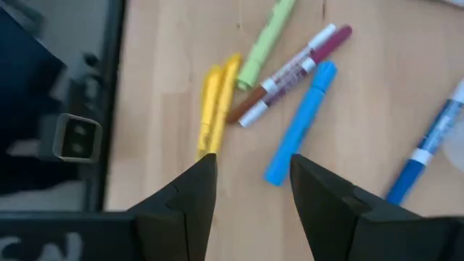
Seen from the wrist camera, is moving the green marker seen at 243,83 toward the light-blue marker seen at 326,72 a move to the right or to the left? right
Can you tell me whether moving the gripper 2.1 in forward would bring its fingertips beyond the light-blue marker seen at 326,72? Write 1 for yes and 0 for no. 0
